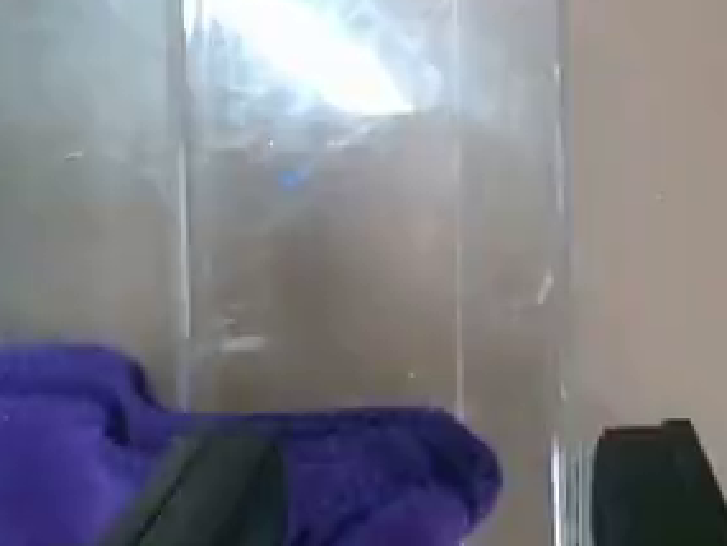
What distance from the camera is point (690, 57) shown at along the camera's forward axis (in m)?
0.34

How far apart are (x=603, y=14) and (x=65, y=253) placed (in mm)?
202

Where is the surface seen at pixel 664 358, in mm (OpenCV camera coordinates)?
(110, 31, 354)

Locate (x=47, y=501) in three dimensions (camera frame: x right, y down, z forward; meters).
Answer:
(-0.072, 0.052, 0.246)

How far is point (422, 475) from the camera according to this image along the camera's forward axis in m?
0.19

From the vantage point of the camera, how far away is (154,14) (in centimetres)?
33.6

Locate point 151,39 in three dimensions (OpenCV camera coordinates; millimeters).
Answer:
(-70, -79, 337)

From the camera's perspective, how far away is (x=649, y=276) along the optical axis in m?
0.35

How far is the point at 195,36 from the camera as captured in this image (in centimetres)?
20.1

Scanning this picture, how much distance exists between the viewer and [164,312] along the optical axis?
348 millimetres

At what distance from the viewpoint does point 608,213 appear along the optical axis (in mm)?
346

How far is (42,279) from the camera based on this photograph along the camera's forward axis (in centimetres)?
34.7

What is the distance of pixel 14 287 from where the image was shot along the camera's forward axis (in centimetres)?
34.7
